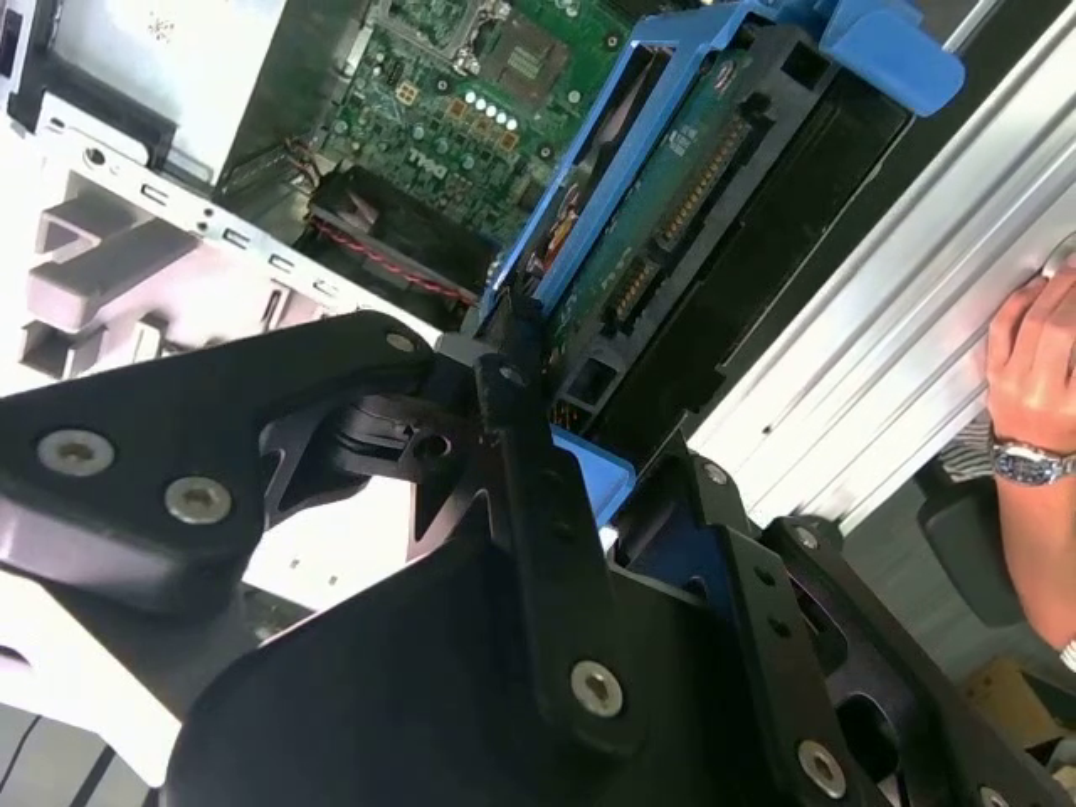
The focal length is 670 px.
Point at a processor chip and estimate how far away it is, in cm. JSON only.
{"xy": [528, 58], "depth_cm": 40.1}
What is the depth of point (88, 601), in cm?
6.5
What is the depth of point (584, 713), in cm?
6.3
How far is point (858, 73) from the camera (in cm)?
9.9
